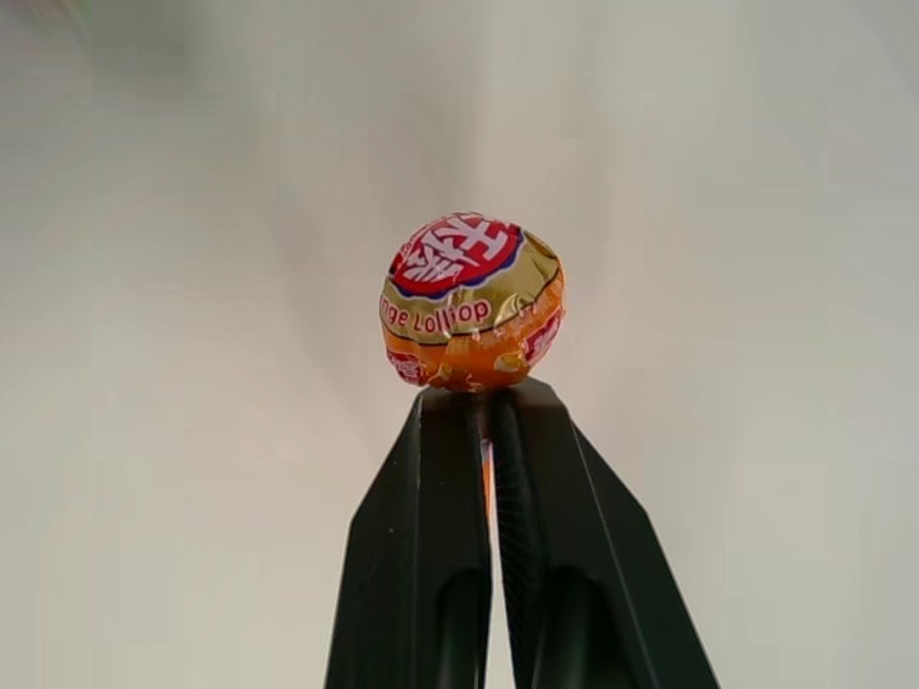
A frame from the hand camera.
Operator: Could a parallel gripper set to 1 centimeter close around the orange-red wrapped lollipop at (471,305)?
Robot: Nope
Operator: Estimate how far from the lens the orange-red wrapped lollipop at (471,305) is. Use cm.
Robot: 7.9
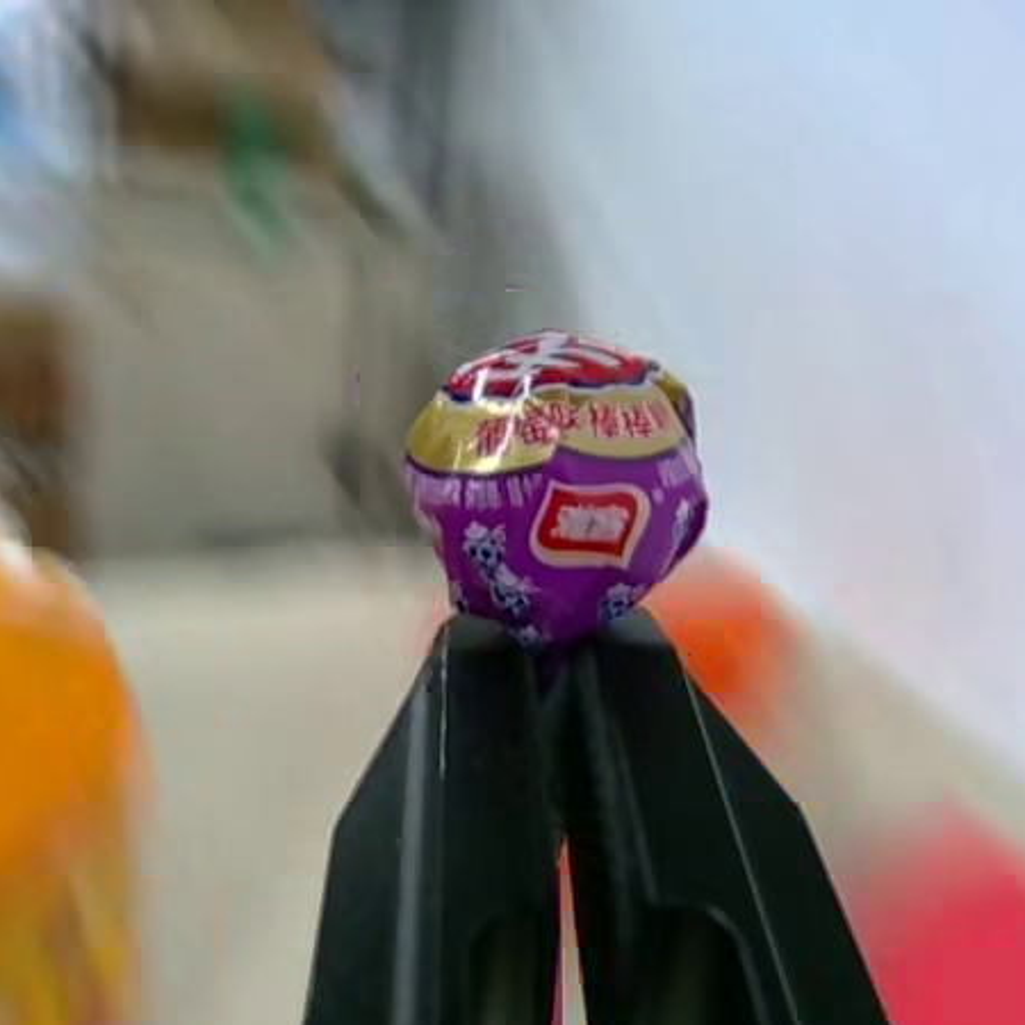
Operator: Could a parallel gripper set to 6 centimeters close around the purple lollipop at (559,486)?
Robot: Yep
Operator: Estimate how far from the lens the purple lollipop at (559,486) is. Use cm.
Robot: 7.6
